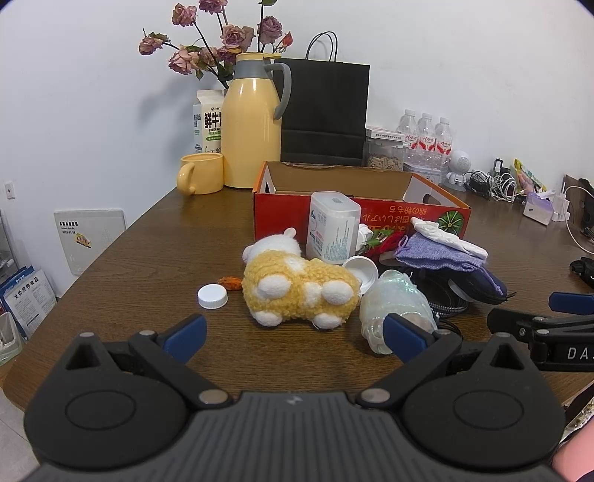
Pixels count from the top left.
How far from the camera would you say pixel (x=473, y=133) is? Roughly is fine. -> 76 centimetres.
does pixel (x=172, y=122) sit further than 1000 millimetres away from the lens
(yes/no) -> no
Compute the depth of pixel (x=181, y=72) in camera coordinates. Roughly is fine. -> It's about 50 centimetres away.
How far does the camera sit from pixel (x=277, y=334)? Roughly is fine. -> About 23 centimetres from the camera.
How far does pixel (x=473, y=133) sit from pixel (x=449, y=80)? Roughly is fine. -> Approximately 21 centimetres.
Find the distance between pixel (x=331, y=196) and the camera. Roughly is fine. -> I'd say 32 centimetres.
